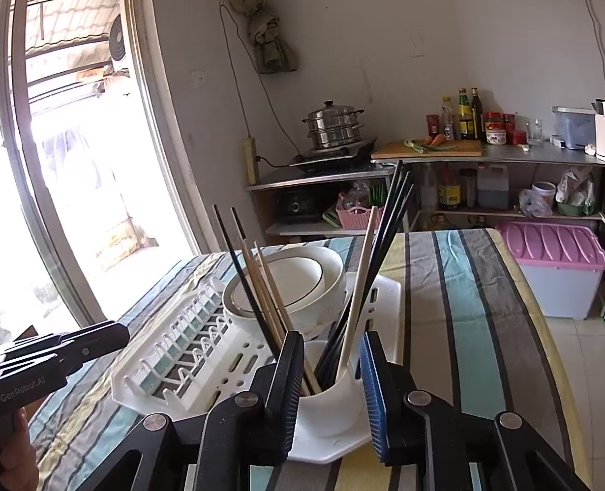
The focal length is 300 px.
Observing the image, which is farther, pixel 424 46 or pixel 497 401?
pixel 424 46

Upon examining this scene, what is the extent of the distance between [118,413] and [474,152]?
121.1 centimetres

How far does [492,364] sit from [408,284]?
18.6 centimetres

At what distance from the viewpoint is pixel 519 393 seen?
20.5 cm

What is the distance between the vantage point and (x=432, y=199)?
4.530ft

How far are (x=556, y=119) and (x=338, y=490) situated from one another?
155.6 centimetres

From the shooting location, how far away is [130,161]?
2.625m

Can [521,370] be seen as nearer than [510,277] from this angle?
Yes

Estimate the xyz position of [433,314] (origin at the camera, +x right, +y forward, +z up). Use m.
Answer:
(0.162, 0.345, -0.085)

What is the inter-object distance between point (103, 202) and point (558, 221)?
3562mm

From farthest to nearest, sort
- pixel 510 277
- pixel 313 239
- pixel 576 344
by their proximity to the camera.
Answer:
pixel 313 239, pixel 576 344, pixel 510 277

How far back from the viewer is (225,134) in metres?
1.341

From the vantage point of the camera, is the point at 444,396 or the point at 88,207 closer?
the point at 444,396

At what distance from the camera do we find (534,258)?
0.932m

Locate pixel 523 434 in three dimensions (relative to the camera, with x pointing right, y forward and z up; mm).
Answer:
(54, 49, -47)

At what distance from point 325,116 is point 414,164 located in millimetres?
477

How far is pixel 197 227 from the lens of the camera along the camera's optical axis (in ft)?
4.450

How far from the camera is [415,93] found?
131.6 centimetres

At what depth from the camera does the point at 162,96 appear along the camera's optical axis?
1106 millimetres

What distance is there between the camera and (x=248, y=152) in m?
1.417

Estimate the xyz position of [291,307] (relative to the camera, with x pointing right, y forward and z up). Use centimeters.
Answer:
(-1.2, 31.1, -6.5)

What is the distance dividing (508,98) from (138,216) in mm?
3556

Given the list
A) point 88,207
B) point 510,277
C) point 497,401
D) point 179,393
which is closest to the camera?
point 497,401
